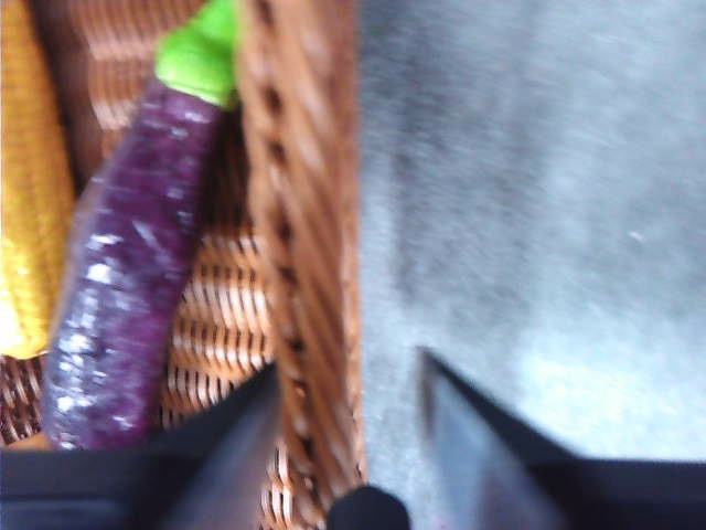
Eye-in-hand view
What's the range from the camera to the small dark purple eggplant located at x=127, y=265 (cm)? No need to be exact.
13
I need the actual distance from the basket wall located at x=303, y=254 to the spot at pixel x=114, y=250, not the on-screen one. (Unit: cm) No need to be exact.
6
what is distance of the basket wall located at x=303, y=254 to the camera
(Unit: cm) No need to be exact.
10
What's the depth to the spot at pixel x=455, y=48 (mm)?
123
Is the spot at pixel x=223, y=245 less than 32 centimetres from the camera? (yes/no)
yes
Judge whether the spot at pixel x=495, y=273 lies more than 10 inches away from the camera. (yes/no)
no
